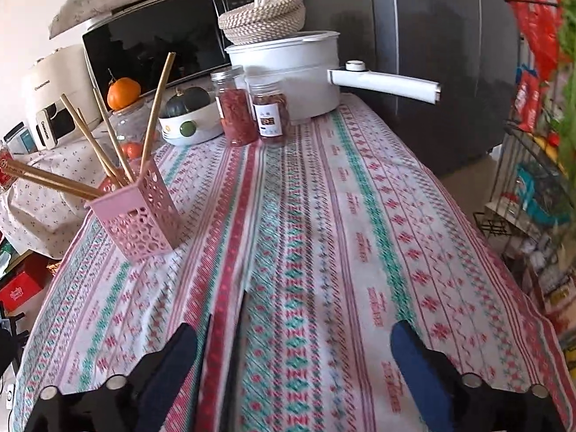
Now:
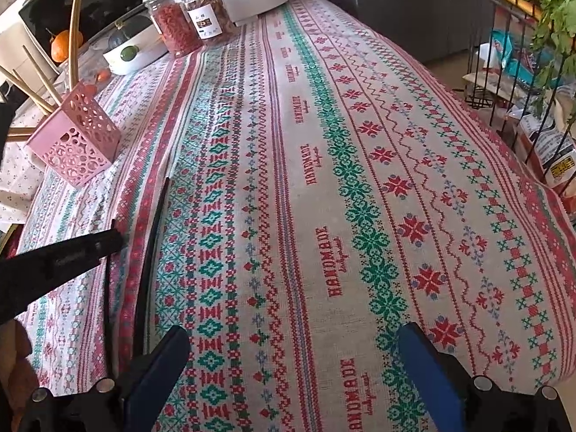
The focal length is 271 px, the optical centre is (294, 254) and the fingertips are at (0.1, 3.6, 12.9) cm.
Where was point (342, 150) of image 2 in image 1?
[401, 298]
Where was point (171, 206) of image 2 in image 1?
[251, 320]
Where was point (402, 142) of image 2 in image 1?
[444, 291]
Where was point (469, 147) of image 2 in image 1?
[492, 295]
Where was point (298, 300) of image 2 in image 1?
[371, 417]
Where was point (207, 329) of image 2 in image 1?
out of view
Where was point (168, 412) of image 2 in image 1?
out of view
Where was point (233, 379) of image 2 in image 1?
out of view
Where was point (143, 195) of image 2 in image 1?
[216, 299]
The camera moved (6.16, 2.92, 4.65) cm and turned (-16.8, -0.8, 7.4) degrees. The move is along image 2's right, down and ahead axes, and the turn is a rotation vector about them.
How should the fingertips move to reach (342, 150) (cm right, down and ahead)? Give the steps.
Match in image 1: (401, 298)
Lens distortion: too large to triangulate
Depth ≈ 16.7 cm
Right of the camera ≈ 3.1 cm
Down from the camera ≈ -6.8 cm
Offset = (right, down, depth) - fingertips = (3.1, -6.8, 16.7) - (0.1, 3.6, 12.9) = (3.0, -10.4, 3.8) cm
If I closed now, would that point be between the fingertips? no
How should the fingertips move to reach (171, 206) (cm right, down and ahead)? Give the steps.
Match in image 1: (251, 320)
Lens distortion: too large to triangulate
Depth ≈ 18.5 cm
Right of the camera ≈ -9.2 cm
Down from the camera ≈ -3.6 cm
Offset = (right, down, depth) - fingertips = (-9.2, -3.6, 18.5) - (0.1, 3.6, 12.9) = (-9.3, -7.2, 5.6) cm
If I closed now, would that point be between the fingertips? no
